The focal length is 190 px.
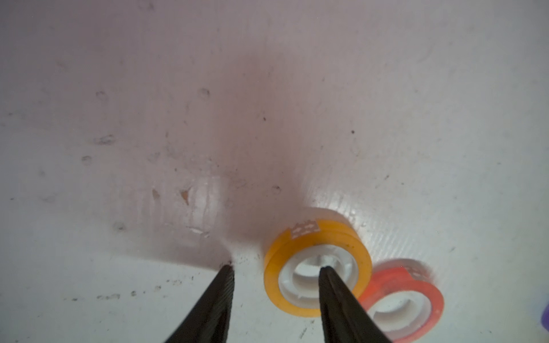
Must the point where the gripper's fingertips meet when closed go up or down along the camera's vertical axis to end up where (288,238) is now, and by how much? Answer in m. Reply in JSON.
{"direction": "up", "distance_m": 0.020}

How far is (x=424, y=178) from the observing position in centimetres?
8.7

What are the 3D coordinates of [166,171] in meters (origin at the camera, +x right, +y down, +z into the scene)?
(-0.045, 0.001, 0.079)

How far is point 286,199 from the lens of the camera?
87 millimetres

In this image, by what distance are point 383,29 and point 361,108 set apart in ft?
0.08

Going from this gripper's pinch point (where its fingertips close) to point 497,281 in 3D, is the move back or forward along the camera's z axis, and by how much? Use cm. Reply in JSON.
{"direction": "forward", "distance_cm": 2.0}

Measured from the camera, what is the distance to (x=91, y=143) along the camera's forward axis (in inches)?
2.90

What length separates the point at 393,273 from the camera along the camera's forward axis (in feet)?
0.35

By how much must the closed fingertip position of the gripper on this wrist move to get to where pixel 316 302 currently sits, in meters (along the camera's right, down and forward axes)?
(0.024, 0.021, 0.014)

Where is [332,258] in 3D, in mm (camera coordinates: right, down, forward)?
(30, 43, 99)

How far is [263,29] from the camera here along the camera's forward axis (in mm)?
64

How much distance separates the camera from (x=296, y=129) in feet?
0.25

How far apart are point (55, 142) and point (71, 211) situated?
2.9 cm

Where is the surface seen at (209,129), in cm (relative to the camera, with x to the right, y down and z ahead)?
(-2.5, -1.5, 7.5)

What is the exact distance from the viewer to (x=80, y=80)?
6.6 centimetres

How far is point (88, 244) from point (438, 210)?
6.60 inches

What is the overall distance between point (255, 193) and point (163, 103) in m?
0.05

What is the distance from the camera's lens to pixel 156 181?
81 millimetres

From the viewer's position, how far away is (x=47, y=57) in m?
0.06

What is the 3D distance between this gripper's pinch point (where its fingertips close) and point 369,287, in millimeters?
54

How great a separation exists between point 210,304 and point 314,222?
0.05 m
